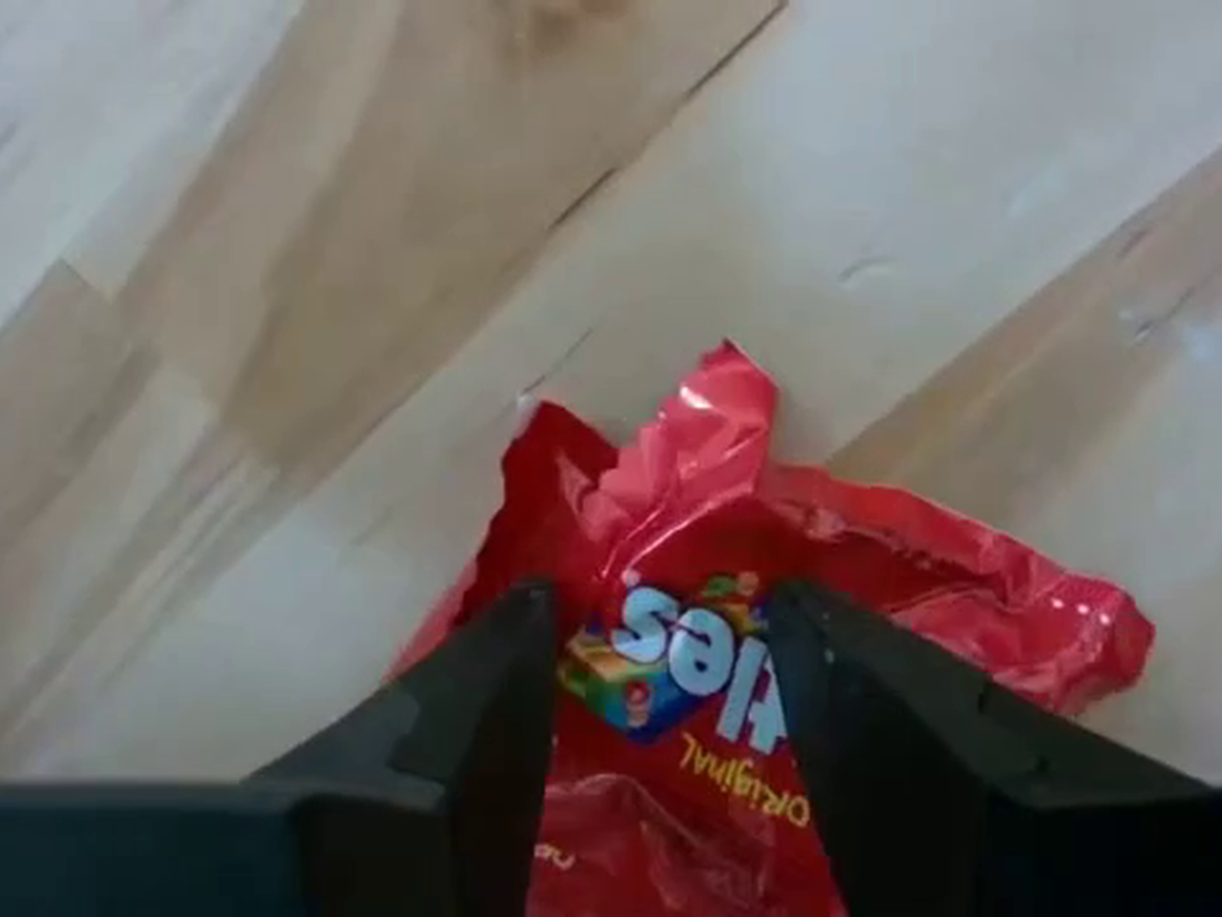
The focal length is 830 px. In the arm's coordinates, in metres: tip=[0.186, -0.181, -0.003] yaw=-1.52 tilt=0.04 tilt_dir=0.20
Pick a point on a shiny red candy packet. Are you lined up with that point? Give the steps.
Shiny red candy packet: pixel (663, 523)
Going straight down, the gripper lands at: (668, 609)
Error right in the picture ≈ -0.001 m
Error up in the picture ≈ 0.015 m
Picture right, in the arm's axes = (cos(yaw), sin(yaw)) = (cos(-1.52), sin(-1.52)) = (0.051, -0.999)
Picture up, in the arm's axes = (-sin(yaw), cos(yaw)) = (0.999, 0.051)
Move = error right × picture right + error up × picture up = -0.001 × (0.051, -0.999) + 0.015 × (0.999, 0.051) = (0.015, 0.002) m
New position = tip + move = (0.186, -0.181) + (0.015, 0.002) = (0.201, -0.179) m
Distance to move = √(0.015² + 0.002²) = 0.015 m
Lined up (within 0.02 m)? 0.015 < 0.02, so yes
